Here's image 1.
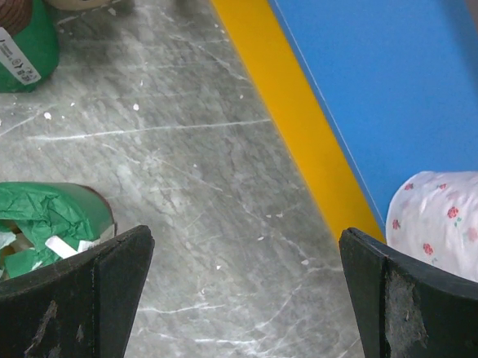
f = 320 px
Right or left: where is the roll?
right
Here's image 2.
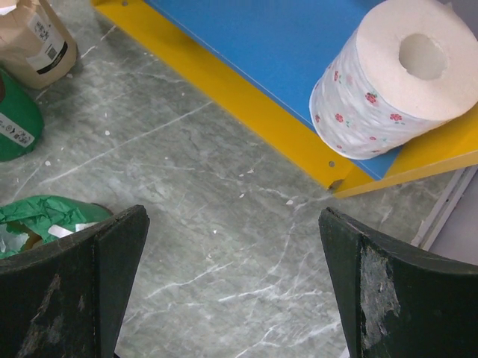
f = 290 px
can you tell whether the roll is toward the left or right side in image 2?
right
